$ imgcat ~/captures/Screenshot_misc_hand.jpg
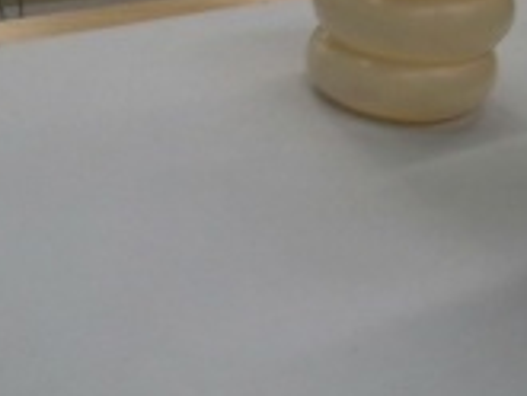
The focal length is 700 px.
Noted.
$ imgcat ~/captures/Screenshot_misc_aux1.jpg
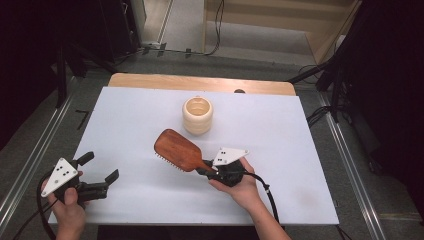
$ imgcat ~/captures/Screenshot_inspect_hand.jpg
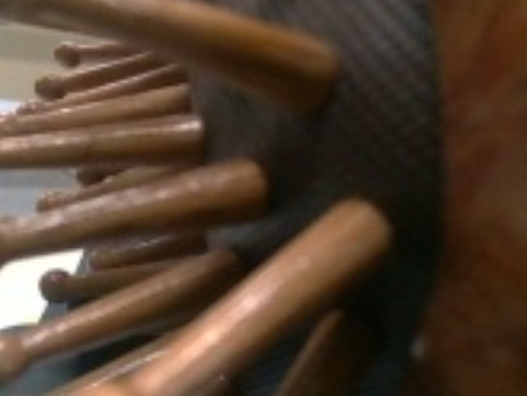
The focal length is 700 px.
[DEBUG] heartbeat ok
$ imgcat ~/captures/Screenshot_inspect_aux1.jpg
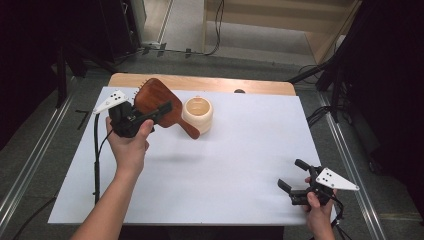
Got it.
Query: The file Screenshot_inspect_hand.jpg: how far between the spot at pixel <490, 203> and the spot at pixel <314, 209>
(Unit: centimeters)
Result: 1.9
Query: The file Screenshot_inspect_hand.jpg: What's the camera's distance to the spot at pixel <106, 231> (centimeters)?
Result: 6.5
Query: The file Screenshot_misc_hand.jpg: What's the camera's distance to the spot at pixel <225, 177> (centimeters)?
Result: 31.6
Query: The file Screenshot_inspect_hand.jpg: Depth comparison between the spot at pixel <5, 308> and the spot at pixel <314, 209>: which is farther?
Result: spot at pixel <5, 308>
